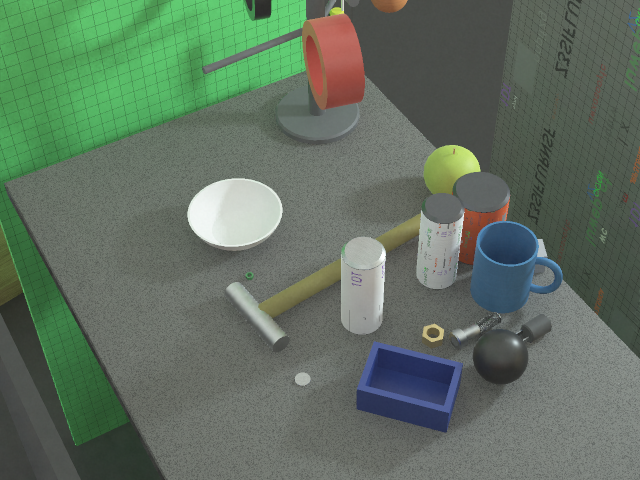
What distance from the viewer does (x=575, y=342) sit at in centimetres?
135.3

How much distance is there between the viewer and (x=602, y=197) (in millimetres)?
1885

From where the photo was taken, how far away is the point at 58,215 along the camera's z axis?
1515 millimetres

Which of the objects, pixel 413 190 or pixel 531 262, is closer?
pixel 531 262

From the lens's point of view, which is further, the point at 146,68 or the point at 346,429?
the point at 146,68

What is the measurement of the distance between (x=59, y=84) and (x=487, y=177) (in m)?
0.669

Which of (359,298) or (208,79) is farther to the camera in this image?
(208,79)

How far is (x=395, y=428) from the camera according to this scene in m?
1.271

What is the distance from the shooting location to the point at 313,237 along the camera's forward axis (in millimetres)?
1480

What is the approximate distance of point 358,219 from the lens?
59.14 inches

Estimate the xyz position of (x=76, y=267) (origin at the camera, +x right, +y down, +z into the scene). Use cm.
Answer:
(-32.8, 3.7, 144.8)

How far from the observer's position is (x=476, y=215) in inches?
53.84

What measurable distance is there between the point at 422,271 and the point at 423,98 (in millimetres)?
1651

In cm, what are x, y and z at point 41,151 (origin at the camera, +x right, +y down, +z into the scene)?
(-43.7, -13.9, 169.0)

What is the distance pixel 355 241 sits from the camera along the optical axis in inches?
50.89

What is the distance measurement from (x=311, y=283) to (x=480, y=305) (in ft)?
0.724

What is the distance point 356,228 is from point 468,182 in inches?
7.16
